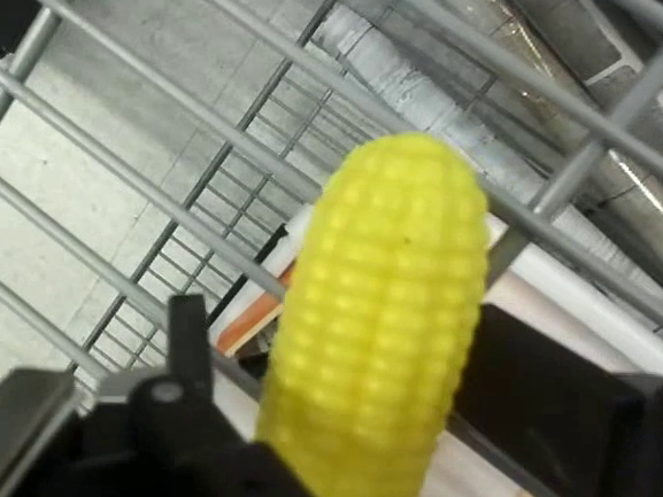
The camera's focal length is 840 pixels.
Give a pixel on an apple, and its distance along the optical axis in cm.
Not in view
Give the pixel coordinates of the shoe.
Shoe not found
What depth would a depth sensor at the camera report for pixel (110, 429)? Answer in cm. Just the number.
12.1
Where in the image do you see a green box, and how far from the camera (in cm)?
Green box not found
